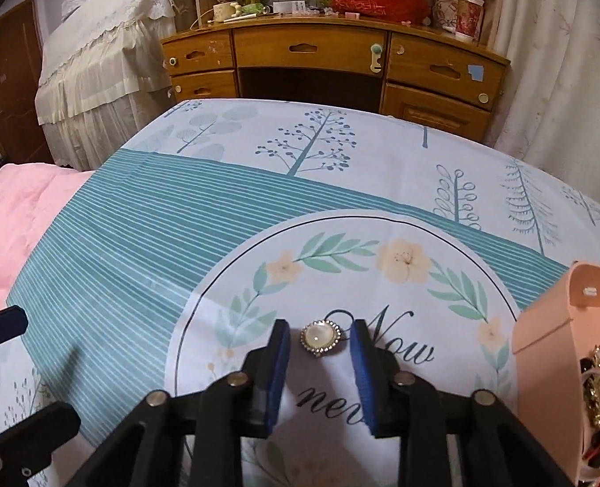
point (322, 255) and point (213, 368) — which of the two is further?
point (322, 255)

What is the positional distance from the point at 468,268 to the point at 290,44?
2.682ft

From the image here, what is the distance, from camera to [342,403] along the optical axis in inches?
4.14

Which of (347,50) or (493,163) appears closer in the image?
(493,163)

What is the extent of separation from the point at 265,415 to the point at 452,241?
152 millimetres

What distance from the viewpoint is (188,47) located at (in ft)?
2.414

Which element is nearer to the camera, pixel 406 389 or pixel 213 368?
pixel 406 389

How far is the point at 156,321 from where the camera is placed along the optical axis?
0.135 metres

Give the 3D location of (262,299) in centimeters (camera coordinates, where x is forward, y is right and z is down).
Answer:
(14.1, -2.0, 3.0)

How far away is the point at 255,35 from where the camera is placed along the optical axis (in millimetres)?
659

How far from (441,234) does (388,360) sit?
107 mm

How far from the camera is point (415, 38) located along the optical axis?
0.520 m

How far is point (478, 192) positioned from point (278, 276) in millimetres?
174

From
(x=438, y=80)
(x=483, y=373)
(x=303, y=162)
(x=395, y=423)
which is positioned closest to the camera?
(x=395, y=423)

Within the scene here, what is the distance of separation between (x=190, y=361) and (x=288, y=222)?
10.2 centimetres

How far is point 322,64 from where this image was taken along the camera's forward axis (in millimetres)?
680

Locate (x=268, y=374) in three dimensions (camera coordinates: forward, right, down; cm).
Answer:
(8.0, -1.1, 4.2)

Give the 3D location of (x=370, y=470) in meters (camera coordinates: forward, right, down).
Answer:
(0.084, 0.029, 0.099)

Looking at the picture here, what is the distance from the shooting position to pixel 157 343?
0.416 feet

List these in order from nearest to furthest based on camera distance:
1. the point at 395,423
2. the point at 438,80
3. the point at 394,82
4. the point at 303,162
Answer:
the point at 395,423 < the point at 303,162 < the point at 438,80 < the point at 394,82

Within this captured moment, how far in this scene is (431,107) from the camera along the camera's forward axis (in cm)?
65.5

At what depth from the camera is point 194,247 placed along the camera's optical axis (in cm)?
16.6

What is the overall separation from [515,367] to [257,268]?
0.526 ft
